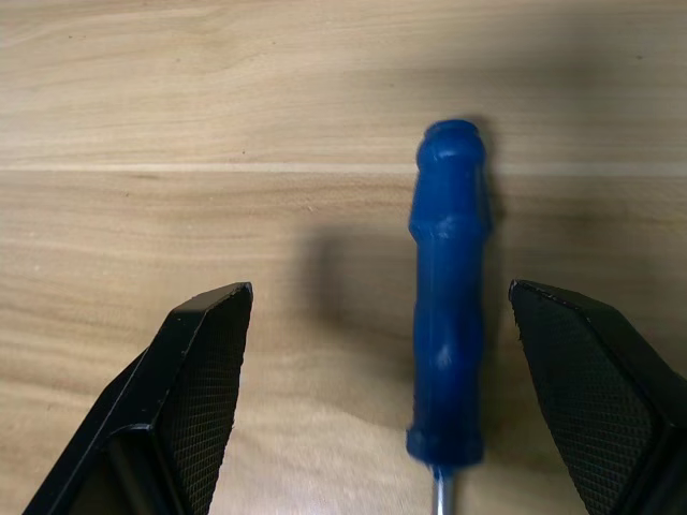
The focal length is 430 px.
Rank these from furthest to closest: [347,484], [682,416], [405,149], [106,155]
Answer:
[106,155], [405,149], [347,484], [682,416]

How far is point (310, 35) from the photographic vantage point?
163 millimetres

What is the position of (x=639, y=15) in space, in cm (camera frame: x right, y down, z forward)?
(9.6, -7.9, 13.4)

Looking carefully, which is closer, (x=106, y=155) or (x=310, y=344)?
(x=310, y=344)

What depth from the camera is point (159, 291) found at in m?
0.15

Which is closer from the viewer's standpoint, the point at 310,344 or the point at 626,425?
the point at 626,425

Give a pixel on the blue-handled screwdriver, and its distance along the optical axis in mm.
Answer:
[450, 289], 107 mm

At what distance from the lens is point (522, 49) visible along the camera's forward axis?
14.0cm

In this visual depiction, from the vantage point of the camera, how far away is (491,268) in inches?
4.83

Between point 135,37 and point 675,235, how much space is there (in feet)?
0.72

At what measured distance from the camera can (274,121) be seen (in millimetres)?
156

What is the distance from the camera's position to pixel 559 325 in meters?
0.08

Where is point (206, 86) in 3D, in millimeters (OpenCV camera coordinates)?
(-54, -70, 170)

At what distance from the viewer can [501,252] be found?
12.3 centimetres

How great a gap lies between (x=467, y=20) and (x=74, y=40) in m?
0.18

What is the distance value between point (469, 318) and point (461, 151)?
0.04 metres

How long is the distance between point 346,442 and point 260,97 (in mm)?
126

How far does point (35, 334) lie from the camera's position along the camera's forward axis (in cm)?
15.7
